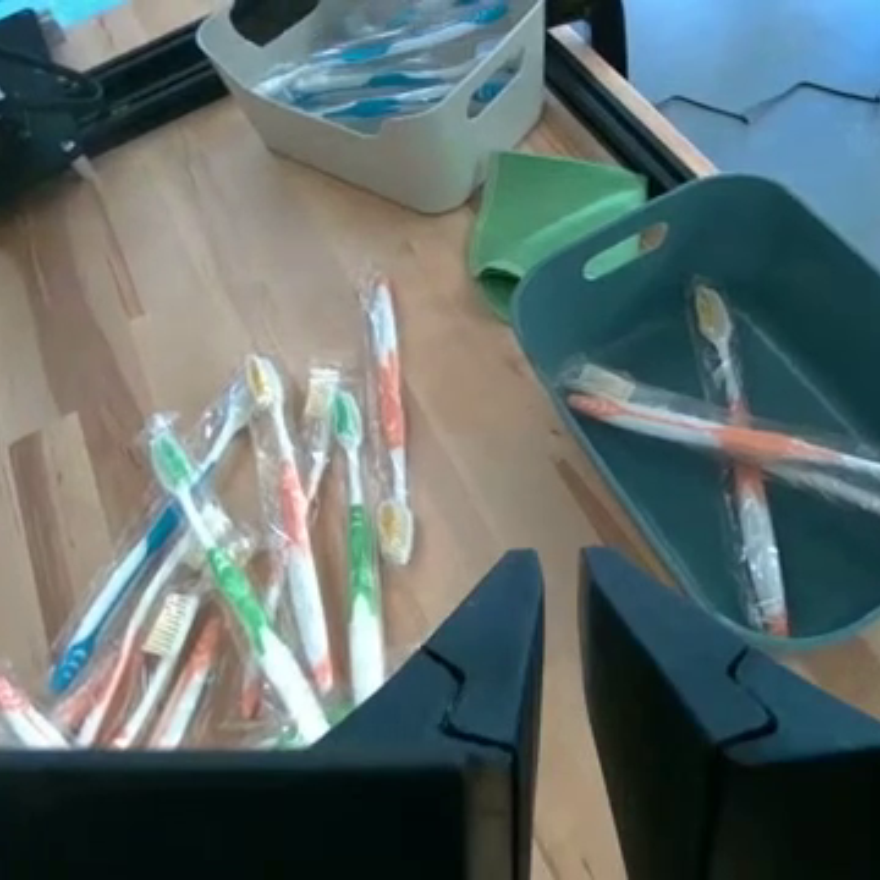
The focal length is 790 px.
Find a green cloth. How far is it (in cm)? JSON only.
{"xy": [553, 196], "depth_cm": 47.1}
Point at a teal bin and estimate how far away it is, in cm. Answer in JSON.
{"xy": [861, 375], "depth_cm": 35.9}
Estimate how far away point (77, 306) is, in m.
0.504
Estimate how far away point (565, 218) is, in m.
0.457
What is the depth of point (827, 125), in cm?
161.5
